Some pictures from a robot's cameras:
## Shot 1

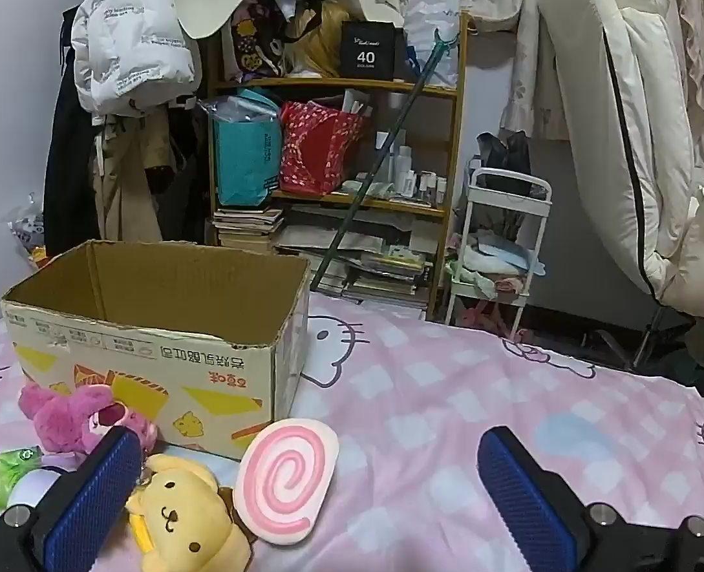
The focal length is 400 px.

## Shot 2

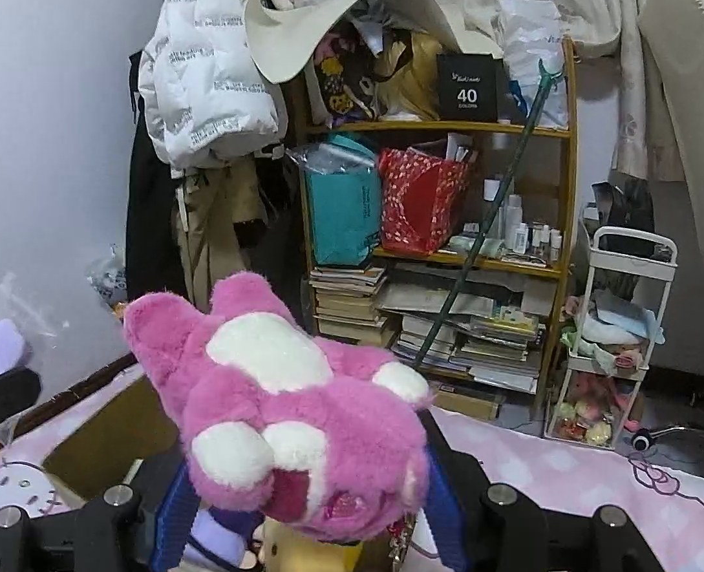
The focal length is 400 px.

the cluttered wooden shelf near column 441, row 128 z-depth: 862 millimeters
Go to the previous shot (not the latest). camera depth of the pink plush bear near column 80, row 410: 223 millimeters
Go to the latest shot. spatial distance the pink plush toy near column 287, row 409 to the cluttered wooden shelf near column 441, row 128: 892 millimeters
